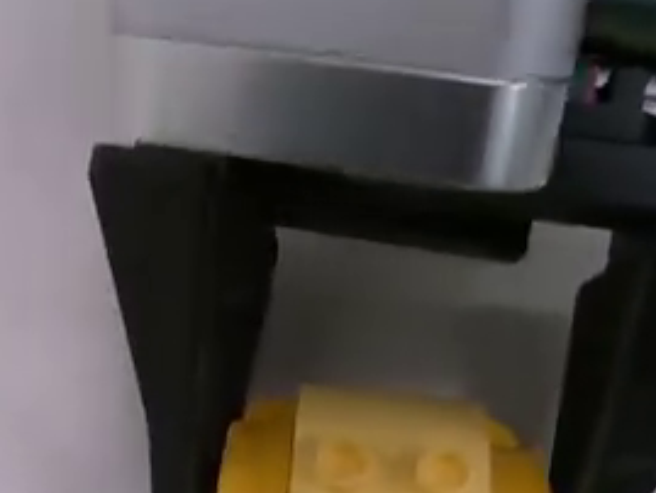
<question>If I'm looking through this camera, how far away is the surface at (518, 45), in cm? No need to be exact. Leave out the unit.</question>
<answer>10</answer>
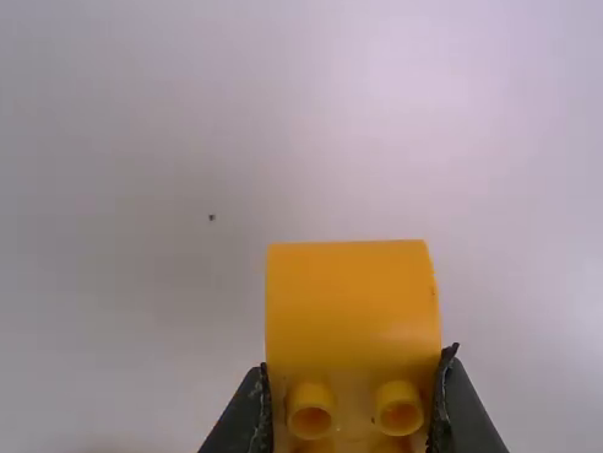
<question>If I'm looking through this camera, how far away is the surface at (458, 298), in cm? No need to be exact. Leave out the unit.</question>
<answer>20</answer>
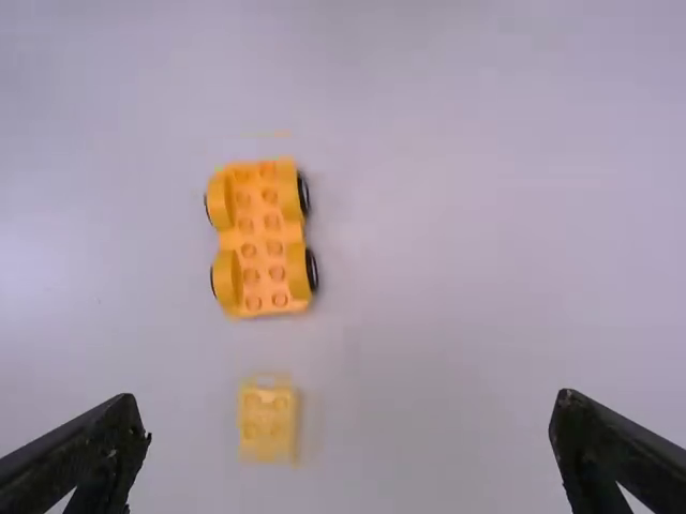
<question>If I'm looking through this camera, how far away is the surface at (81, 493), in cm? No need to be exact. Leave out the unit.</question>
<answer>8</answer>
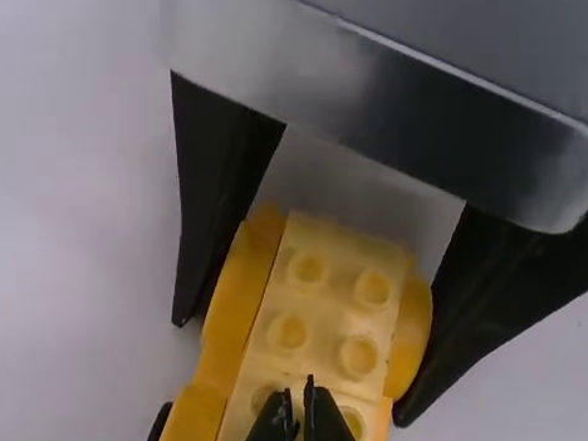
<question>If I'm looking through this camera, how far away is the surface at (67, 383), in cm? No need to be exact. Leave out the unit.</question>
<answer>13</answer>
